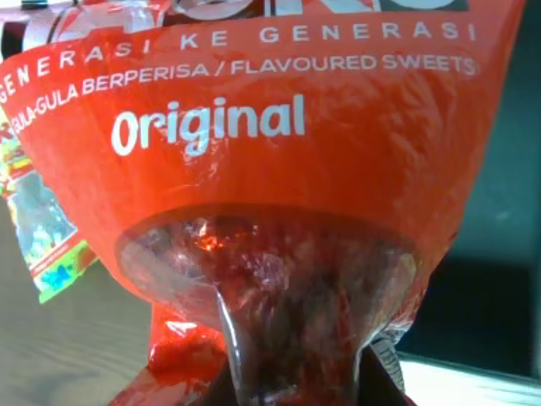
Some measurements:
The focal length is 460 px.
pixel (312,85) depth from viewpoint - 73 millimetres.
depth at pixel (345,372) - 71 millimetres.
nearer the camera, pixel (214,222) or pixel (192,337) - Pixel (214,222).
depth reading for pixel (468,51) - 77 millimetres.
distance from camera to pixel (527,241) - 255 millimetres.
